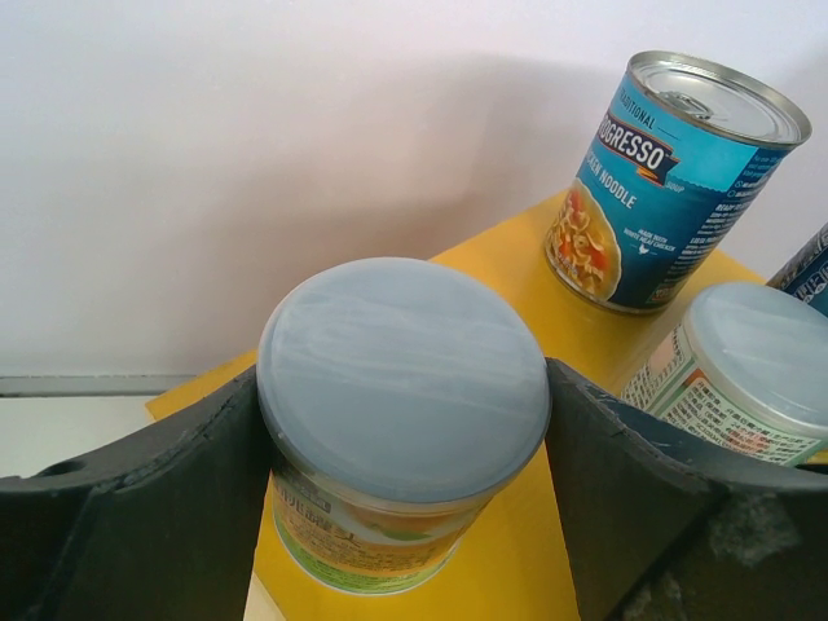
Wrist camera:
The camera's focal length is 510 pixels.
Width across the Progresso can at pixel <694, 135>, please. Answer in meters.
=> 0.077 meters
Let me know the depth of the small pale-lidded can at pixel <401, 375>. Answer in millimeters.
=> 122 millimeters
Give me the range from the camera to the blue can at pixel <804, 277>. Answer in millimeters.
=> 226 millimeters
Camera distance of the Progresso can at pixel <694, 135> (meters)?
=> 0.209 meters
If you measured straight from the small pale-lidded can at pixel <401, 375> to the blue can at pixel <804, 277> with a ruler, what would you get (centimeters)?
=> 20.9 centimeters
